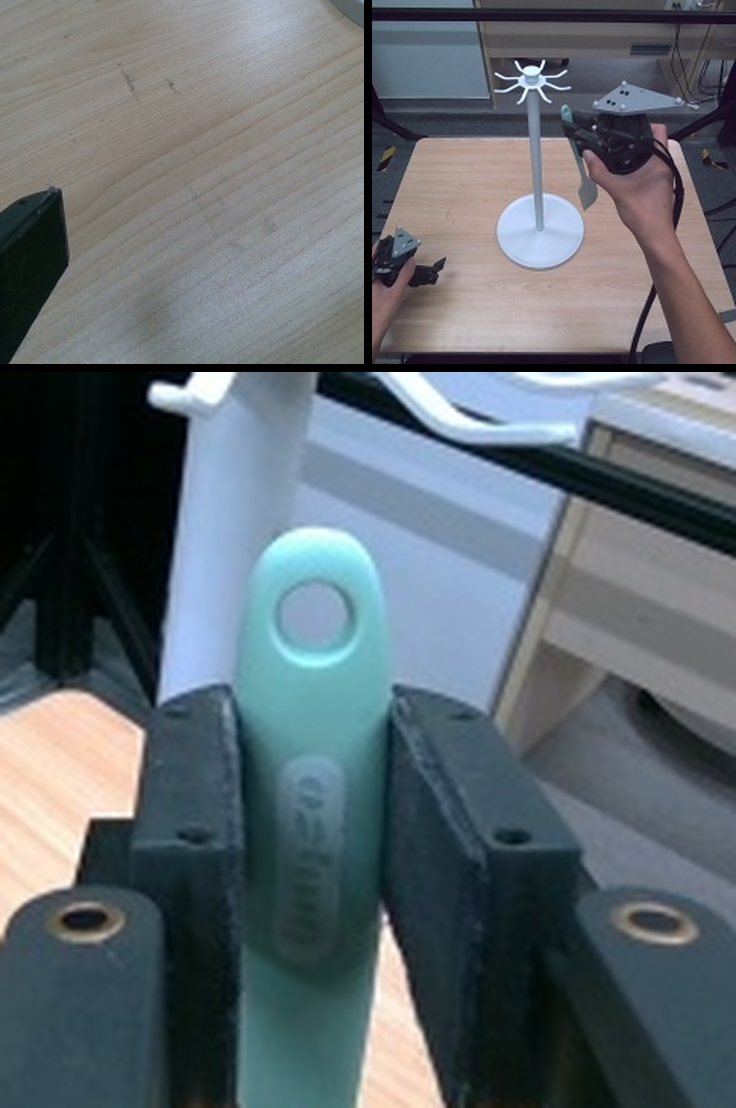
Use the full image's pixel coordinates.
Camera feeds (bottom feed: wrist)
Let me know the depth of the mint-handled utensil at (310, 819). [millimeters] 108 mm.
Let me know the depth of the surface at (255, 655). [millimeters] 101 mm.
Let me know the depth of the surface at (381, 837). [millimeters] 115 mm.
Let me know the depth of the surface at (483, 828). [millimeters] 79 mm.
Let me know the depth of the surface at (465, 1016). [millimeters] 82 mm.
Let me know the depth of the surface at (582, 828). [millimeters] 1742 mm.
